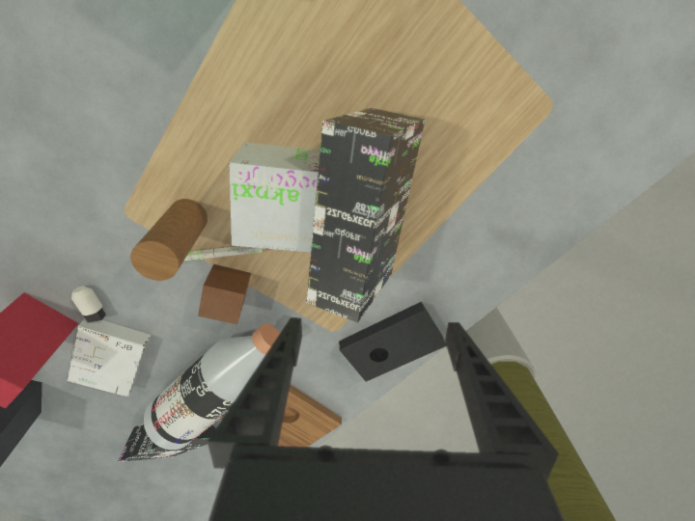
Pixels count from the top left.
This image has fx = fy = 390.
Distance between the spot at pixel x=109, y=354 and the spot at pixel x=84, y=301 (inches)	2.8
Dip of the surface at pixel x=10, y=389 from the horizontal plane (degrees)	1
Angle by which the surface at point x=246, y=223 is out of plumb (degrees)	90
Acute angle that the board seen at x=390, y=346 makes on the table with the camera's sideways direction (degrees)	31
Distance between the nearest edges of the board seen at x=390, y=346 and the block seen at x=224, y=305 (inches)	4.6
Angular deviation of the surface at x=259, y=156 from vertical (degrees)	0
